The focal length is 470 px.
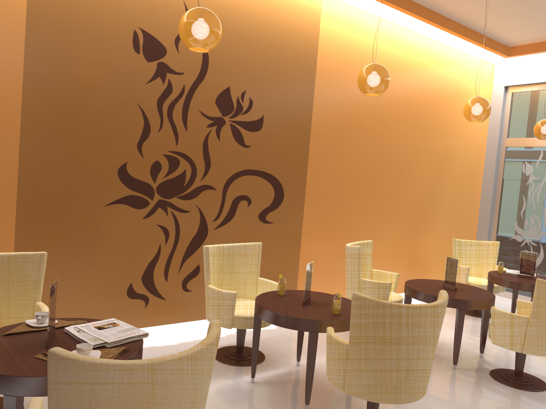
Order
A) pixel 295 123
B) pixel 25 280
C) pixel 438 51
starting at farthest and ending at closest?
1. pixel 438 51
2. pixel 295 123
3. pixel 25 280

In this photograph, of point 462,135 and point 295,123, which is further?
point 462,135

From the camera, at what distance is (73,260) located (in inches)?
163

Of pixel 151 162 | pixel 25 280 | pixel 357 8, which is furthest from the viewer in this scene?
pixel 357 8

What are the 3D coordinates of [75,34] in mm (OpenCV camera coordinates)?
(-1660, -1431, 3984)

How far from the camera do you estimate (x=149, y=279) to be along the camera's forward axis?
460 cm

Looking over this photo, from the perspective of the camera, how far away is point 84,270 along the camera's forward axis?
4.21 metres

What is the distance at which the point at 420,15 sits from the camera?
602 centimetres

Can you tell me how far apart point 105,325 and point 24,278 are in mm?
904

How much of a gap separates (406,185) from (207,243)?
3330 millimetres

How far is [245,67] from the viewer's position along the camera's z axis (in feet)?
16.5

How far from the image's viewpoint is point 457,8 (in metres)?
6.02

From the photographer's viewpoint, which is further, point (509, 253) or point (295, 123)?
point (509, 253)

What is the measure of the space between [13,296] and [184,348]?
5.44 feet

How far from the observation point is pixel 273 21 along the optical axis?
17.0ft

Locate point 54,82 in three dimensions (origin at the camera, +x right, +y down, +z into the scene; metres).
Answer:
(-1.81, -1.01, 3.92)

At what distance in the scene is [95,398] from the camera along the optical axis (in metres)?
1.63

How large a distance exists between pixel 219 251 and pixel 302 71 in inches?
94.0

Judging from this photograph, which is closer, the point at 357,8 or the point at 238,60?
the point at 238,60

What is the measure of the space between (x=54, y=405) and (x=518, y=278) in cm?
560

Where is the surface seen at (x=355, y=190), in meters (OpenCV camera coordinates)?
(1.09, -0.18, 6.24)

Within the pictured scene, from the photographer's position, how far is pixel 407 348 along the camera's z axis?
2.83 meters

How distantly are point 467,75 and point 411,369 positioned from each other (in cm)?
605
